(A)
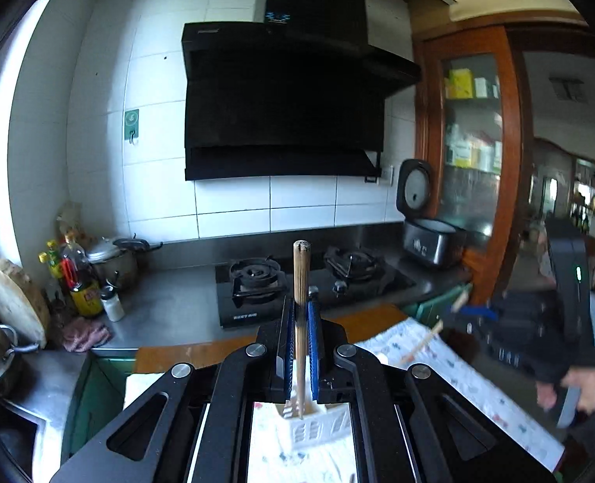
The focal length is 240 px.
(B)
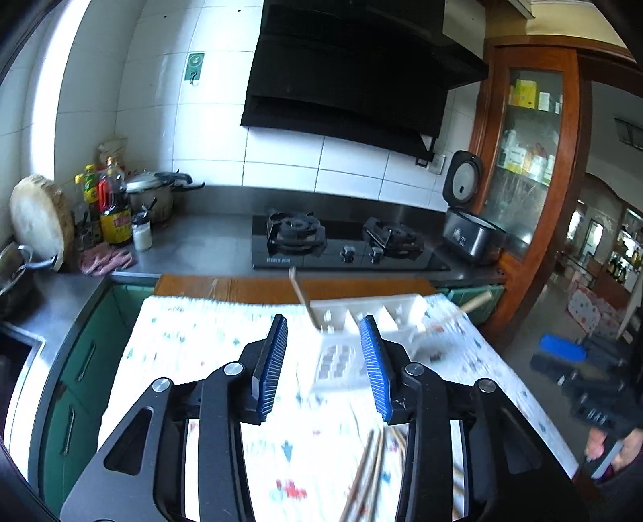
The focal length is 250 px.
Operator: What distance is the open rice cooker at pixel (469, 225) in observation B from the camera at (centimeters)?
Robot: 96.4 cm
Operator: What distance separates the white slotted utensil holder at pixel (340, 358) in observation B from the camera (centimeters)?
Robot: 31.2 cm
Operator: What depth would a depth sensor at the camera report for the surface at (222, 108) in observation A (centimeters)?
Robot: 78.2 cm
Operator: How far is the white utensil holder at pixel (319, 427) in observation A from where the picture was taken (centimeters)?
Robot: 27.4 cm
